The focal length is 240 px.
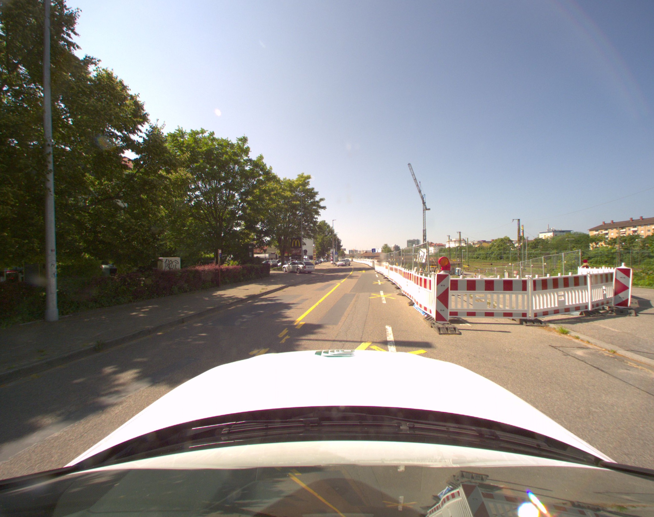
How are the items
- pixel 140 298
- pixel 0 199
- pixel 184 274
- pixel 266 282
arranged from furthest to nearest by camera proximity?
1. pixel 266 282
2. pixel 184 274
3. pixel 140 298
4. pixel 0 199

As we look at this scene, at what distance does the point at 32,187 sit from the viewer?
605 cm

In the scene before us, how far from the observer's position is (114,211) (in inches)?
374

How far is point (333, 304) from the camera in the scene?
8228 millimetres

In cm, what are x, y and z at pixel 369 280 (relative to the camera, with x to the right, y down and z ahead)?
(262, 160, 1686)

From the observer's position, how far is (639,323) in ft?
17.3

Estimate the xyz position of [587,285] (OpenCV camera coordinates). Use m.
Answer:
(6.64, 0.72, 6.34)

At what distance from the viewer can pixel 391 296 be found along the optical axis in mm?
9701

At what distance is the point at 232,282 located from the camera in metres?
14.8

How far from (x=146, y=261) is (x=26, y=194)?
4.57 metres

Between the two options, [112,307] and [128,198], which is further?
[128,198]

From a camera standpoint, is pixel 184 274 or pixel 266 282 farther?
pixel 266 282

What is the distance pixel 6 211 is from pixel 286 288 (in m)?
10.0

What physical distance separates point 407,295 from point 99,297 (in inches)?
396

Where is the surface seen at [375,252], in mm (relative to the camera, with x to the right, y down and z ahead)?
(7041, -788, 38850)

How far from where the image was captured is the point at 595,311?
6.28 meters

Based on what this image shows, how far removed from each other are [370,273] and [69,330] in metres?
22.4

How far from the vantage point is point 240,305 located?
8983mm

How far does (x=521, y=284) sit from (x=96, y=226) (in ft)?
43.7

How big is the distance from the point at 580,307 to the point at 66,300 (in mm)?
13383

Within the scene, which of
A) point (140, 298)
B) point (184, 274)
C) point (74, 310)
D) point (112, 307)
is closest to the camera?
point (74, 310)

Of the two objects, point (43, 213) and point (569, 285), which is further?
point (43, 213)

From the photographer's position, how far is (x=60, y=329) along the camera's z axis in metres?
5.36
